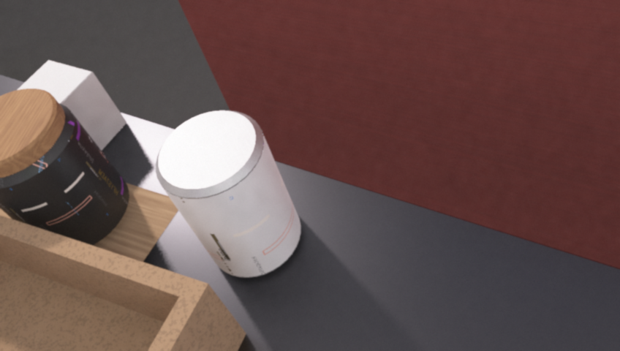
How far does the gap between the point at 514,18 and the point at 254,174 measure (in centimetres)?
43.4

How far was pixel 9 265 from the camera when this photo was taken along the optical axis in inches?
19.37

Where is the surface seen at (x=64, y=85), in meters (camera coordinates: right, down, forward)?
(-0.223, -0.081, 0.523)

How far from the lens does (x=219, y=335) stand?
37.3cm

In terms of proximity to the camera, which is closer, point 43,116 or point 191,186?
point 191,186

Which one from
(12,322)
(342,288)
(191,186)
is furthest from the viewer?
(12,322)

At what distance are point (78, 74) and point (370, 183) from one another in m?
0.659

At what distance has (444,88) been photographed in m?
0.795

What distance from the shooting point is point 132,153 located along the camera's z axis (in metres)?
0.549

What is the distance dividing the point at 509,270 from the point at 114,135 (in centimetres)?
38.9

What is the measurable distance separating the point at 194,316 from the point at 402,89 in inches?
22.73

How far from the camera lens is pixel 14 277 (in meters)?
0.483

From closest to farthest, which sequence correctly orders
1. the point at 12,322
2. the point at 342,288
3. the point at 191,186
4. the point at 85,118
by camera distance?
the point at 191,186 < the point at 342,288 < the point at 12,322 < the point at 85,118

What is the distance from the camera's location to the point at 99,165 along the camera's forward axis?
18.23 inches

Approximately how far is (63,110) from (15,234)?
0.099 meters

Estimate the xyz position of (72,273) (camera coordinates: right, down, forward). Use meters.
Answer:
(-0.174, 0.072, 0.422)

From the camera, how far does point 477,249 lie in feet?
1.331

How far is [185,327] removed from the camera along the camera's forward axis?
33.6 centimetres

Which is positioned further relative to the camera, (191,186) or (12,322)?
(12,322)

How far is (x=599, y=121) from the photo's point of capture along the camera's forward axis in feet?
2.306

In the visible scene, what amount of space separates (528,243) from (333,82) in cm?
55.9

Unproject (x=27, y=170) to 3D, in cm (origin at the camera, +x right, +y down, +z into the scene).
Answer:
(-20.2, -0.3, 41.2)

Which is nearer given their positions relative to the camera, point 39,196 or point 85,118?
point 39,196
